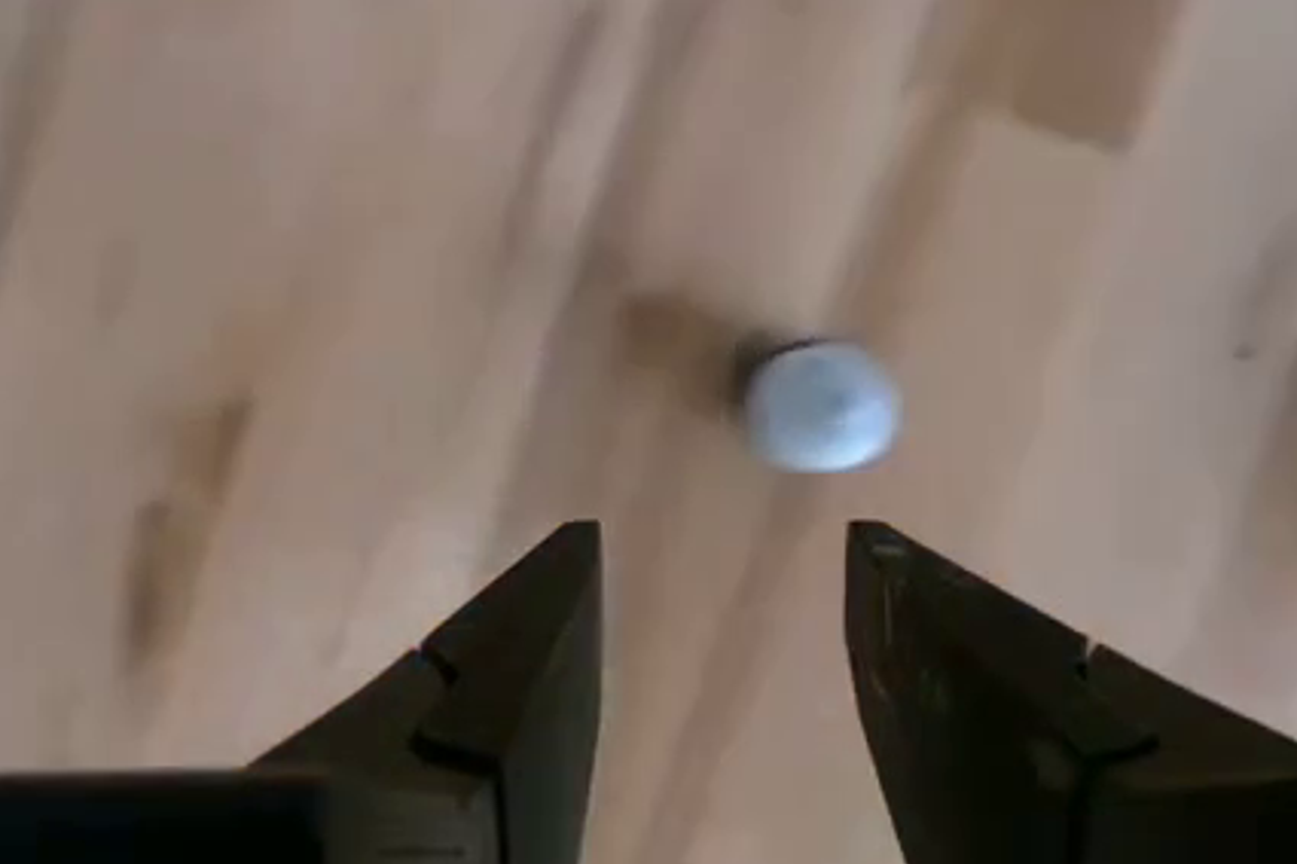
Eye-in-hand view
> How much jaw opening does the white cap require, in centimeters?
about 2.3cm
